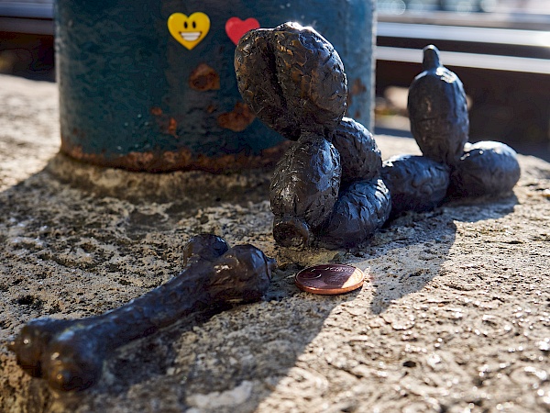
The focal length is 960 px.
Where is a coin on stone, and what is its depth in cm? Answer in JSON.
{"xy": [330, 279], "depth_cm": 28.0}
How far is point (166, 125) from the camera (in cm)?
36.0
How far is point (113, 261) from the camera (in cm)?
31.0
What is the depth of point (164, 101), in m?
0.358
